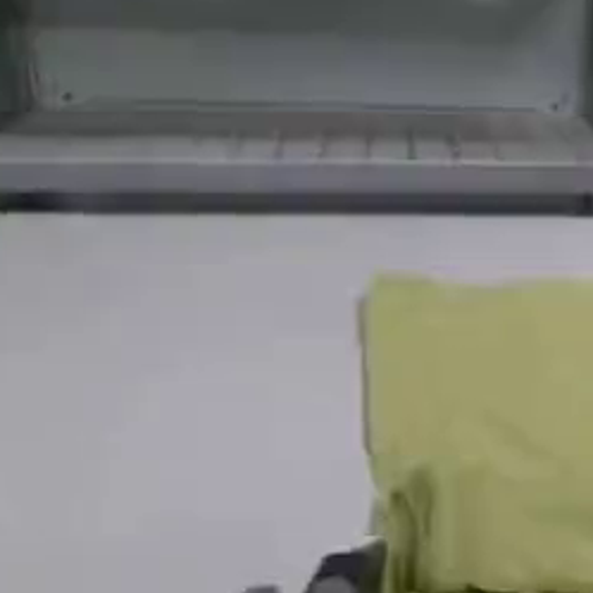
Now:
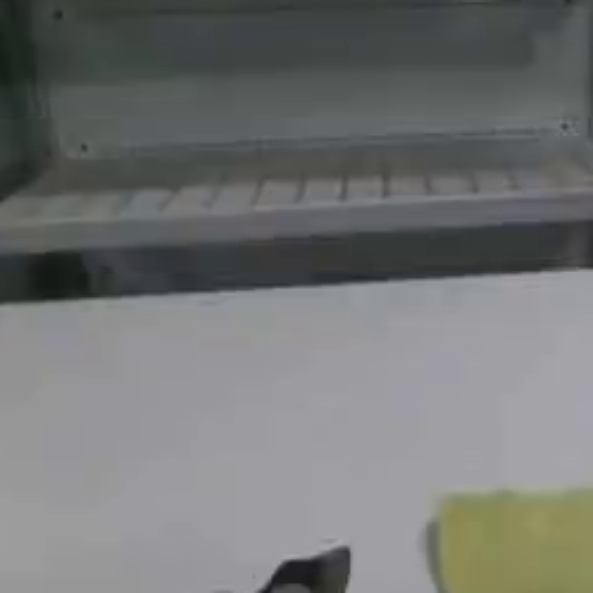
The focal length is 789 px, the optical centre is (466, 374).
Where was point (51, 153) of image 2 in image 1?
[33, 98]
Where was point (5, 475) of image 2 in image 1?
out of view
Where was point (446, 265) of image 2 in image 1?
hidden
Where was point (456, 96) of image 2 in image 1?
[447, 69]
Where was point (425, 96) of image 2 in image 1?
[416, 67]
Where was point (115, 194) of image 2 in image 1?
[94, 141]
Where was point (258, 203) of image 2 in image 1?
[238, 157]
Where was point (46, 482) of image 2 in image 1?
out of view
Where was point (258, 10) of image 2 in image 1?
out of view
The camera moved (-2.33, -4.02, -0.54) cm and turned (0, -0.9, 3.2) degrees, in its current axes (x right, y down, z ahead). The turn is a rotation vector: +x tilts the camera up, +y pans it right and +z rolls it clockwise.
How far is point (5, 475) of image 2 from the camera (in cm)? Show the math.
Same point in image 1: out of view, so can't triangulate
Depth by eye ≈ 36.1 cm
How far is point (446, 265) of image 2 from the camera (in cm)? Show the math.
Same point in image 1: hidden, so can't triangulate
Depth by eye ≈ 137.8 cm
